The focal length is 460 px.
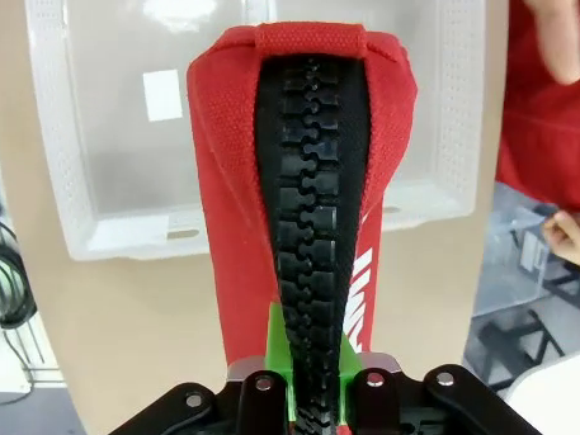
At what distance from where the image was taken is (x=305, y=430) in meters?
0.119

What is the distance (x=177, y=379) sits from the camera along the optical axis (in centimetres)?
60.0

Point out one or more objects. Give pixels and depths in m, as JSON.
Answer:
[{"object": "label", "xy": [163, 95], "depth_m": 0.448}, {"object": "pouch", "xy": [301, 207], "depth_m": 0.100}]

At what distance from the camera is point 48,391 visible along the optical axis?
1.653m

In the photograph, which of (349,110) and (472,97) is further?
(472,97)

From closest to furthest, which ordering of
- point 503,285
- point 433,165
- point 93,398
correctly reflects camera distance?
point 433,165, point 93,398, point 503,285

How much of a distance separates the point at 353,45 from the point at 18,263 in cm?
67.5

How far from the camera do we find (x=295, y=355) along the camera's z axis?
112mm

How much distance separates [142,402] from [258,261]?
0.562 m

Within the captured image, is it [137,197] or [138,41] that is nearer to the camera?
[138,41]

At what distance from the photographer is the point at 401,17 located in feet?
1.482

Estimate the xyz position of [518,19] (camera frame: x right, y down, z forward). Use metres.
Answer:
(0.315, -0.271, 0.541)

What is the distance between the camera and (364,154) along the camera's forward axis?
102 mm

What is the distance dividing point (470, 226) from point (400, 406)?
1.700 feet

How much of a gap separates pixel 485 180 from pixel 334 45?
50.3cm

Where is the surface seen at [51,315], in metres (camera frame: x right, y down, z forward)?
(-0.306, 0.127, 0.530)

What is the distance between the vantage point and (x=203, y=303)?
1.821 ft

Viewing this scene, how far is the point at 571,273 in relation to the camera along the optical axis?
5.270ft
